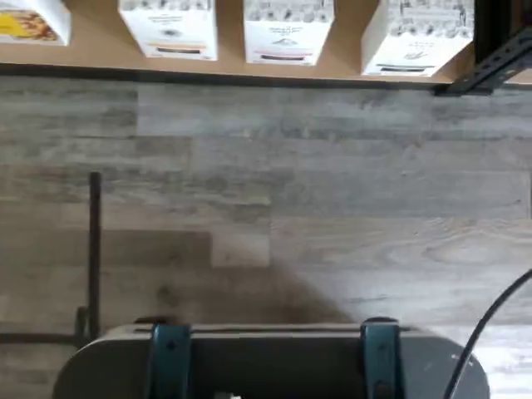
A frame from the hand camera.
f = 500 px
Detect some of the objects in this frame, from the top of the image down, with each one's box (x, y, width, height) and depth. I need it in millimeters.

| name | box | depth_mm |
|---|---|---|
| white box | [362, 0, 112, 76] | 689 |
| white box | [244, 0, 90, 66] | 714 |
| white box | [119, 0, 99, 61] | 732 |

